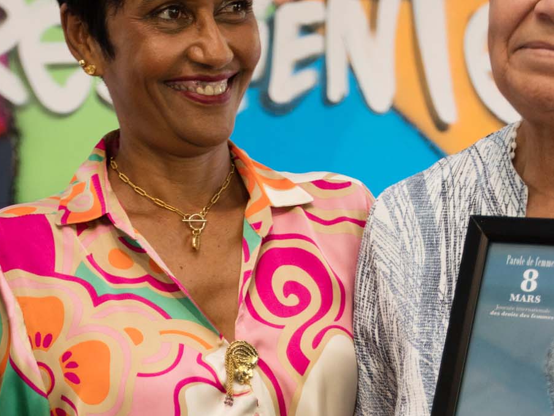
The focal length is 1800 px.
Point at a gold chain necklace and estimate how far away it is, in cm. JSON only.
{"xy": [185, 216], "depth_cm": 151.0}
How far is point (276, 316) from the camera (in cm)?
143.3
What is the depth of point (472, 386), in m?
1.22
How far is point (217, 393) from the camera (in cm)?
139.9
